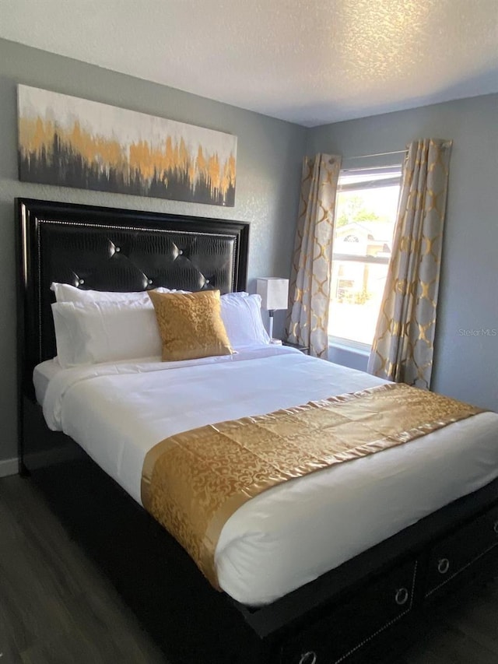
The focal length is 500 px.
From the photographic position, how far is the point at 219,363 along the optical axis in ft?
9.27

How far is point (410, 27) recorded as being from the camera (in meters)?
2.20

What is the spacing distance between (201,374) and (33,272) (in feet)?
3.63

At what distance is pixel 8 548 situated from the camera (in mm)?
2277

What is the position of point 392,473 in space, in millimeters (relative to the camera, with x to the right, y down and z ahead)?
(482, 475, 1662)

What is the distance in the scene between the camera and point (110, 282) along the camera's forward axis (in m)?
3.03

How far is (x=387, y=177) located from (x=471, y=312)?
3.90ft

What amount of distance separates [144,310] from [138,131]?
1166mm

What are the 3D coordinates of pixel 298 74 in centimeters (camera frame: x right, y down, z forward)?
(28, -148, 286)

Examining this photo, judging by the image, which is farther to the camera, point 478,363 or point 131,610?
point 478,363

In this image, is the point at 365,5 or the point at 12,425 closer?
the point at 365,5

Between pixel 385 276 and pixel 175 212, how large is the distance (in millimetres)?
1606

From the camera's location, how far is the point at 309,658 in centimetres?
142

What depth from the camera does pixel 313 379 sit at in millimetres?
2652

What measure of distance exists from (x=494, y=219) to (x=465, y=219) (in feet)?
0.59

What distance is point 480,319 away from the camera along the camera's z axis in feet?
10.2

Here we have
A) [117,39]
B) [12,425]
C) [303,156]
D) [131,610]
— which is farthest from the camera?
[303,156]

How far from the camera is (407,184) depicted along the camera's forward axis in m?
3.33

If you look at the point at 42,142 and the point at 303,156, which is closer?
the point at 42,142

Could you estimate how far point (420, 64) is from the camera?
2617mm

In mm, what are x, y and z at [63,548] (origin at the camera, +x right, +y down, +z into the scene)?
(-865, 1008, 2309)

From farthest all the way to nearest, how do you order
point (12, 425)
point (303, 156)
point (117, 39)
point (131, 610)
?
point (303, 156) > point (12, 425) > point (117, 39) > point (131, 610)

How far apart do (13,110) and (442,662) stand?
3.21 m
